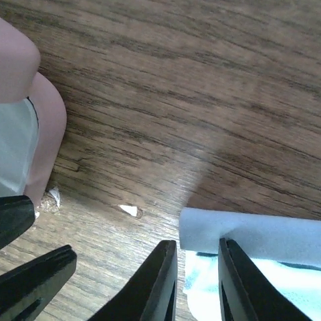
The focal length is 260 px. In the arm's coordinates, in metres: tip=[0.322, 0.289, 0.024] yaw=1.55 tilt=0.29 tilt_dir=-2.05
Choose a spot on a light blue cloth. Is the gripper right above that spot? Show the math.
Light blue cloth: at (301, 237)
Where the gripper would land: (198, 249)
Error right in the picture ≈ 0.036 m
Error up in the picture ≈ 0.010 m
Picture right, in the arm's axes = (cos(yaw), sin(yaw)) = (cos(1.55), sin(1.55)) = (0.021, 1.000)
Picture up, in the arm's axes = (-sin(yaw), cos(yaw)) = (-1.000, 0.021)
Move = error right * picture right + error up * picture up = 0.036 * (0.021, 1.000) + 0.010 * (-1.000, 0.021) = (-0.009, 0.036) m
Target = tip + move = (0.322, 0.289) + (-0.009, 0.036) = (0.313, 0.325) m
Distance to move = sqrt((-0.009)^2 + 0.036^2) = 0.037 m
Lined up (within 0.02 m)? 0.037 >= 0.02, so no
